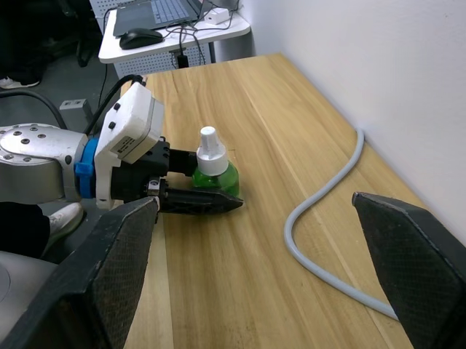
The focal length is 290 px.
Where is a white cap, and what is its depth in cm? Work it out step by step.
Pixel: (212, 159)
Edge pixels: (208, 126), (214, 175)
Size in the image = √((214 − 208)² + (175 − 126)²) = 49 px
Real size ≈ 4.8 cm
Depth = focal length × real size ÷ size in the image = 290 × 4.8 ÷ 49 = 28.4 cm
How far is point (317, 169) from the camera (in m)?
0.322
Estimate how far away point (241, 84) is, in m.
0.477
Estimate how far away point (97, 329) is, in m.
0.061
